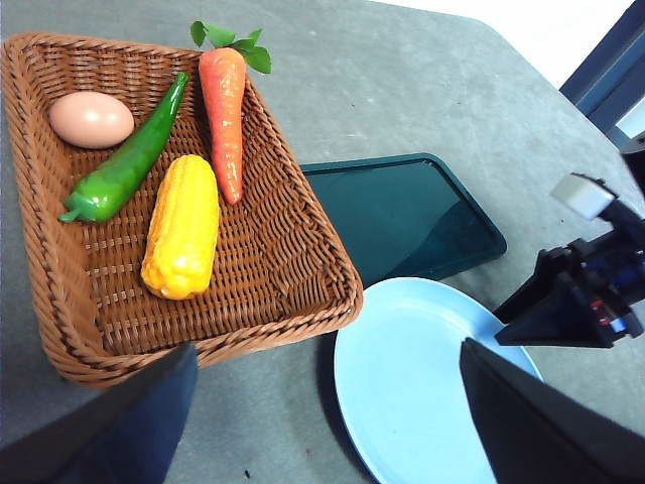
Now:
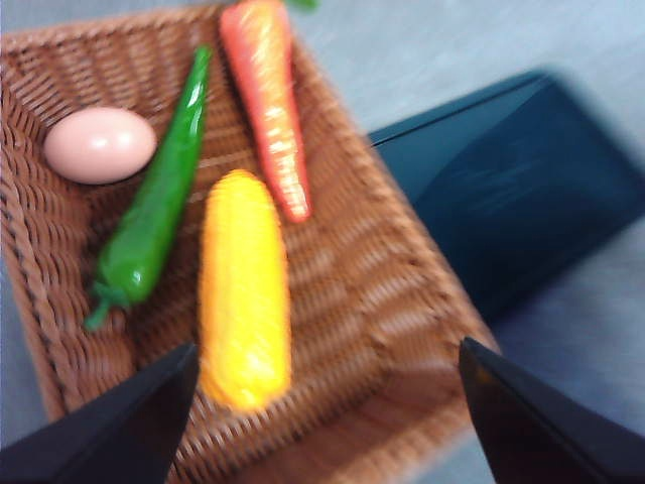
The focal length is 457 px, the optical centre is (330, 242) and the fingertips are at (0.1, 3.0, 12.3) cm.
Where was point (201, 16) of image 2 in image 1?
[185, 55]
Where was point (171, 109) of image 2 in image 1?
[149, 113]
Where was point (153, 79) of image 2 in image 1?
[139, 91]
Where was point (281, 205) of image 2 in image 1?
[222, 188]
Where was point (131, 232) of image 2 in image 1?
[105, 171]
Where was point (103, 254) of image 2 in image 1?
[81, 180]
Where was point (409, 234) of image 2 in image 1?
[312, 208]
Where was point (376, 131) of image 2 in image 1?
[303, 165]
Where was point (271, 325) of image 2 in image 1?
[203, 241]
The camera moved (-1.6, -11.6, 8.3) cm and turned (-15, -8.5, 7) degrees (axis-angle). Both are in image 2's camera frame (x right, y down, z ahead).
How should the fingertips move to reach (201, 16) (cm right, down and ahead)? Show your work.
In image 1: (185, 55)
Lens distortion: small
Without the rotation = (185, 55) rotated by (15, 8.5, -7) degrees = (210, -74)
Shift in y = -74 - 16 = -90 px
Pixels from centre = -74 - 242 = -316 px
Depth = (focal length * move down - pixels from centre * move ahead) / shift = (457 * (-11.6) - (-316) * 8.3) / (-90) = (-5301.2 - (-2622.8)) / (-90) = -2678.4 / (-90) = 29.8 cm
Right of the camera = (x - centre x) * depth / focal length = (201 - 330) * 29.8 / 457 = -8.4 cm
Down from the camera = (y - centre y) * depth / focal length = (16 - 242) * 29.8 / 457 = -14.7 cm
From the fingertips = (right, down, depth) - fingertips = (-8.4, -14.7, 29.8) - (0.1, 3.0, 12.3) = (-8.5, -17.7, 17.5) cm
Between the fingers? no
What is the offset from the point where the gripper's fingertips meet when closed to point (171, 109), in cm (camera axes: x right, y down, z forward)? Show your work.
In image 1: (149, 113)
Lens distortion: small
Without the rotation = (149, 113) rotated by (15, 8.5, -7) degrees = (186, 3)
Shift in y = 3 - 109 = -106 px
Pixels from centre = 3 - 242 = -239 px
Depth = (focal length * move down - pixels from centre * move ahead) / shift = (457 * (-11.6) - (-239) * 8.3) / (-106) = (-5301.2 - (-1983.7)) / (-106) = -3317.5 / (-106) = 31.3 cm
Right of the camera = (x - centre x) * depth / focal length = (171 - 330) * 31.3 / 457 = -10.9 cm
Down from the camera = (y - centre y) * depth / focal length = (109 - 242) * 31.3 / 457 = -9.1 cm
From the fingertips = (right, down, depth) - fingertips = (-10.9, -9.1, 31.3) - (0.1, 3.0, 12.3) = (-11.0, -12.1, 19.0) cm
Between the fingers? no
